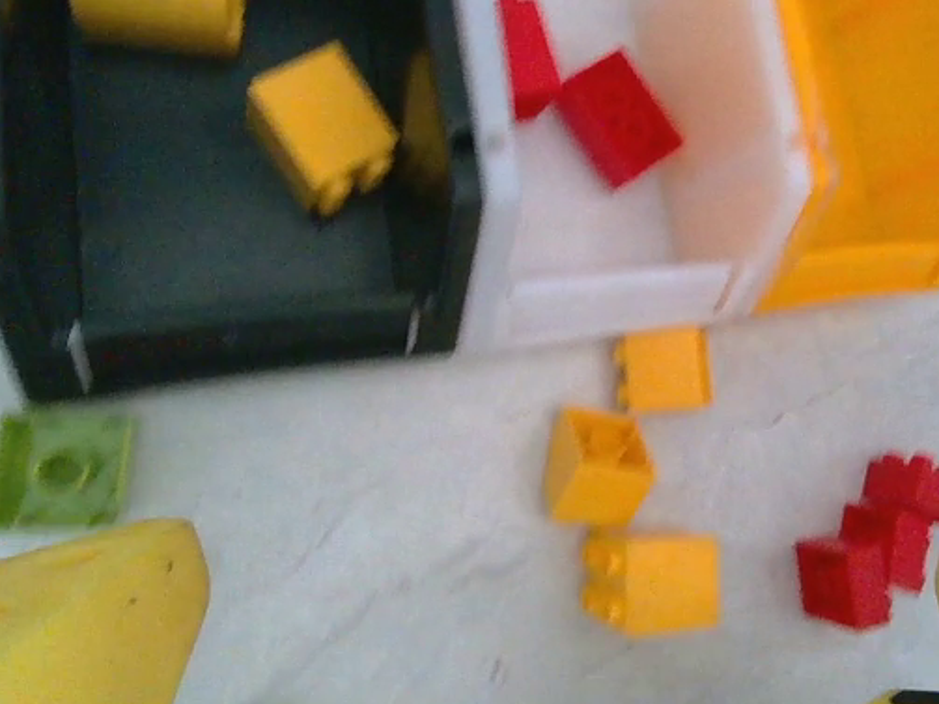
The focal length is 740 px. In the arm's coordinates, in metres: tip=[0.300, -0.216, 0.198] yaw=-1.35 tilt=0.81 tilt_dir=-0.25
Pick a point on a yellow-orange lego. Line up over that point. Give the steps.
Yellow-orange lego: pixel (316, 116)
Spot straight below the gripper: (340, 497)
Offset right in the image: about -0.022 m
Offset up in the image: about 0.120 m
Image right, in the arm's axes = (cos(yaw), sin(yaw)) = (cos(-1.35), sin(-1.35)) = (0.219, -0.976)
Image up, in the arm's axes = (-sin(yaw), cos(yaw)) = (0.976, 0.219)
Move = offset right * image right + offset up * image up = -0.022 * (0.219, -0.976) + 0.120 * (0.976, 0.219) = (0.112, 0.048) m
Goal = tip + move = (0.300, -0.216) + (0.112, 0.048) = (0.412, -0.168) m
Length of the move = sqrt(0.112^2 + 0.048^2) = 0.122 m
Lined up before the move (within 0.02 m)? 0.122 >= 0.02, so no
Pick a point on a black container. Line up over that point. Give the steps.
Black container: pixel (150, 253)
Spot straight below the gripper: (340, 497)
Offset right in the image: about -0.066 m
Offset up in the image: about 0.078 m
Image right, in the arm's axes = (cos(yaw), sin(yaw)) = (cos(-1.35), sin(-1.35)) = (0.219, -0.976)
Image up, in the arm's axes = (-sin(yaw), cos(yaw)) = (0.976, 0.219)
Move = offset right * image right + offset up * image up = -0.066 * (0.219, -0.976) + 0.078 * (0.976, 0.219) = (0.062, 0.081) m
Goal = tip + move = (0.300, -0.216) + (0.062, 0.081) = (0.362, -0.135) m
Length of the move = sqrt(0.062^2 + 0.081^2) = 0.102 m
Lined up before the move (within 0.02 m)? 0.102 >= 0.02, so no
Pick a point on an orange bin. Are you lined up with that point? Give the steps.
Orange bin: pixel (913, 146)
Spot straight below the gripper: (340, 497)
Offset right in the image: about 0.245 m
Offset up in the image: about 0.155 m
Image right, in the arm's axes = (cos(yaw), sin(yaw)) = (cos(-1.35), sin(-1.35)) = (0.219, -0.976)
Image up, in the arm's axes = (-sin(yaw), cos(yaw)) = (0.976, 0.219)
Move = offset right * image right + offset up * image up = 0.245 * (0.219, -0.976) + 0.155 * (0.976, 0.219) = (0.205, -0.205) m
Goal = tip + move = (0.300, -0.216) + (0.205, -0.205) = (0.505, -0.421) m
Length of the move = sqrt(0.205^2 + (-0.205)^2) = 0.290 m
Lined up (within 0.02 m)? 0.290 >= 0.02, so no
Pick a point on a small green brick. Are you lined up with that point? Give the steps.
Small green brick: pixel (62, 462)
Spot straight below the gripper: (340, 497)
Offset right in the image: about -0.080 m
Offset up in the image: about 0.012 m
Image right, in the arm's axes = (cos(yaw), sin(yaw)) = (cos(-1.35), sin(-1.35)) = (0.219, -0.976)
Image up, in the arm's axes = (-sin(yaw), cos(yaw)) = (0.976, 0.219)
Move = offset right * image right + offset up * image up = -0.080 * (0.219, -0.976) + 0.012 * (0.976, 0.219) = (-0.006, 0.081) m
Goal = tip + move = (0.300, -0.216) + (-0.006, 0.081) = (0.294, -0.135) m
Length of the move = sqrt((-0.006)^2 + 0.081^2) = 0.081 m
Lined up (within 0.02 m)? 0.081 >= 0.02, so no
